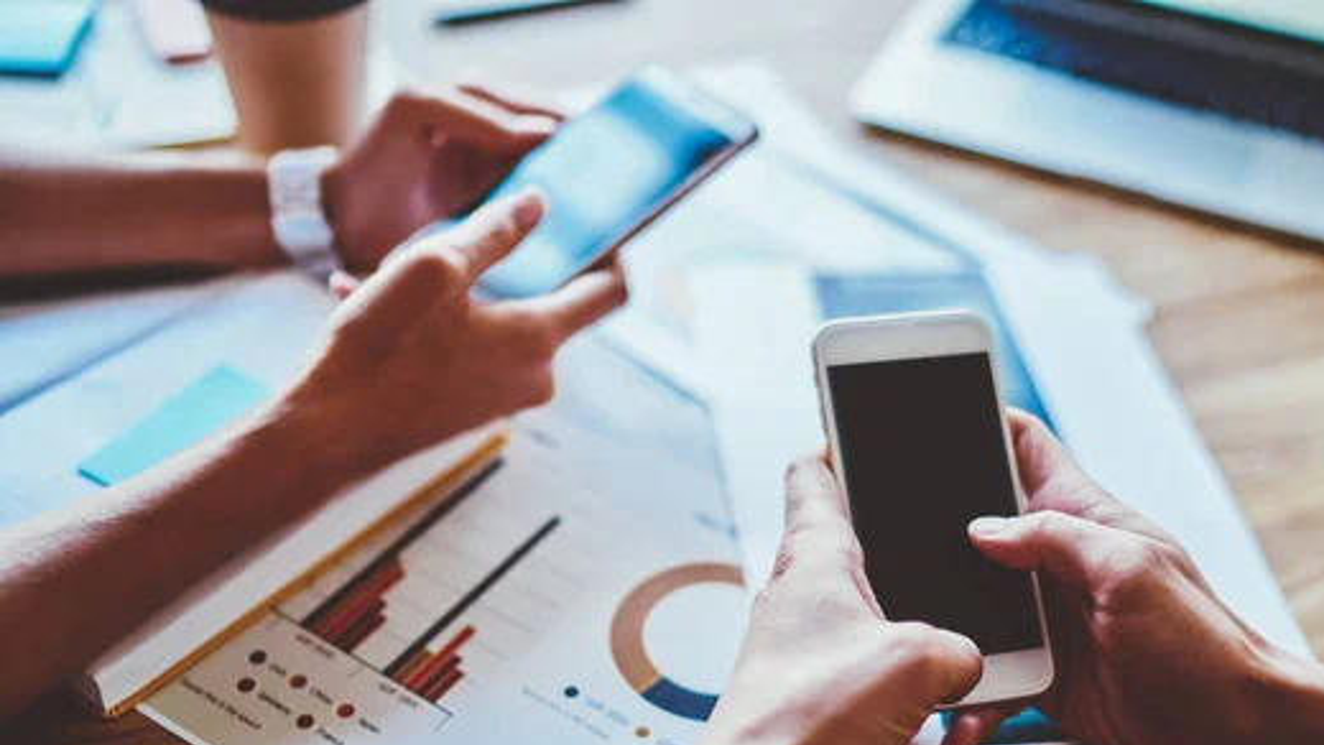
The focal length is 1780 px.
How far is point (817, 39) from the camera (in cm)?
88.3
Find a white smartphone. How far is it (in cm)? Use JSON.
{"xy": [932, 486], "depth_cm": 59.0}
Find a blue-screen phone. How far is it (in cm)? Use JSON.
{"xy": [616, 177], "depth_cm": 69.5}
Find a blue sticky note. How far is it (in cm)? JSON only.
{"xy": [174, 427], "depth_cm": 63.9}
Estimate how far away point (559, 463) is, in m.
0.667
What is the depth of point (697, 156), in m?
0.693
